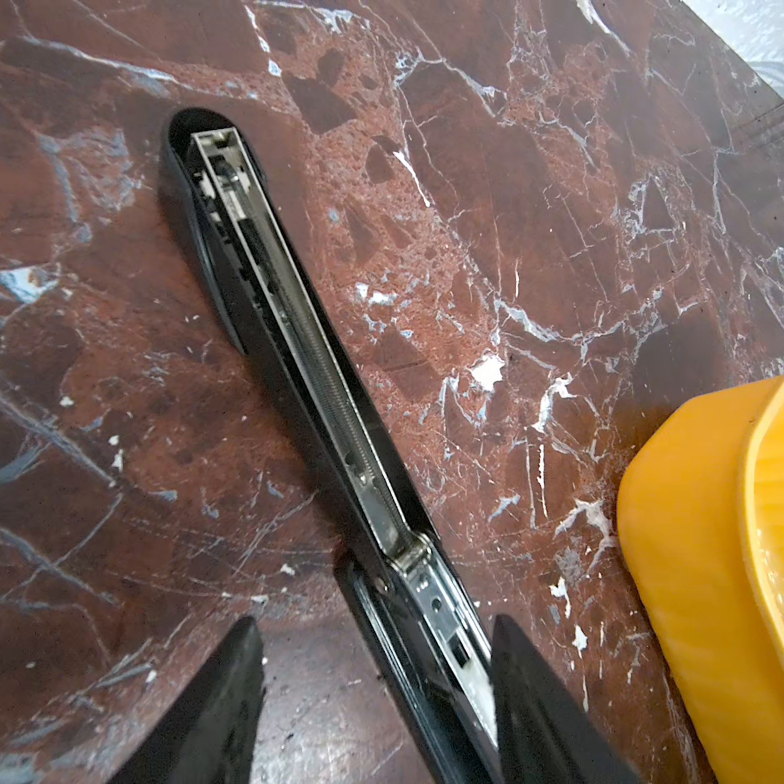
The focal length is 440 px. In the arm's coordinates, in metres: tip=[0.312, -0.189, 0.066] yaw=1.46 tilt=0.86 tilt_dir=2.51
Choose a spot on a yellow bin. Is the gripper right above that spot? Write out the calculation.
Yellow bin: pixel (706, 521)
Spot straight below the gripper: (281, 599)
Offset right in the image ≈ 0.165 m
Offset up in the image ≈ 0.020 m
Image right, in the arm's axes = (cos(yaw), sin(yaw)) = (cos(1.46), sin(1.46)) = (0.111, 0.994)
Image up, in the arm's axes = (-sin(yaw), cos(yaw)) = (-0.994, 0.111)
Move = offset right * image right + offset up * image up = 0.165 * (0.111, 0.994) + 0.020 * (-0.994, 0.111) = (-0.002, 0.166) m
Target = tip + move = (0.312, -0.189) + (-0.002, 0.166) = (0.310, -0.023) m
Length of the move = sqrt((-0.002)^2 + 0.166^2) = 0.166 m
Lined up (within 0.02 m)? 0.166 >= 0.02, so no
